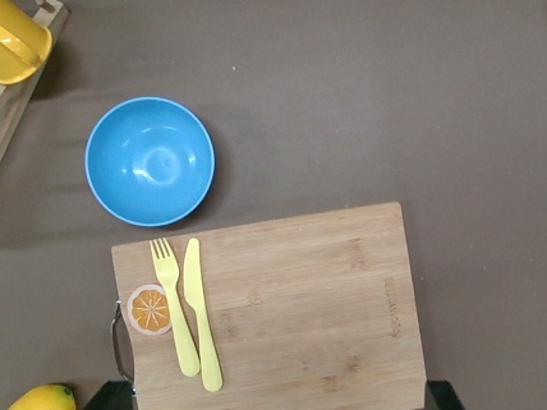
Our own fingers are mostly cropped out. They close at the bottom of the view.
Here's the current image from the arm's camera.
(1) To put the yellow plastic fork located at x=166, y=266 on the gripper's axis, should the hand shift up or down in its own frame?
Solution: down
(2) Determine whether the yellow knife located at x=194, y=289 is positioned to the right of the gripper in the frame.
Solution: no
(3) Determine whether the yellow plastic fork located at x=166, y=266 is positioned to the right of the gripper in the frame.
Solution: no
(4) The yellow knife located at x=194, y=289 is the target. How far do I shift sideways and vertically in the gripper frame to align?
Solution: 4.7 in to the left and 2.6 in down
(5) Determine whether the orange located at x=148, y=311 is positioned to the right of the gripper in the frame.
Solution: no
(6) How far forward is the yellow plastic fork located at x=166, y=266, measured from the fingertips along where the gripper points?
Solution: approximately 15.1 in
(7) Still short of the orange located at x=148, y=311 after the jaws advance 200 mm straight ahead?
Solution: yes
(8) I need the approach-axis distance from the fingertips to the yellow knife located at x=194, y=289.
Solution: approximately 15.1 in
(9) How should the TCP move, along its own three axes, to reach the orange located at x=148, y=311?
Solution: 6.8 in to the left, 3.6 in down and 15.1 in forward
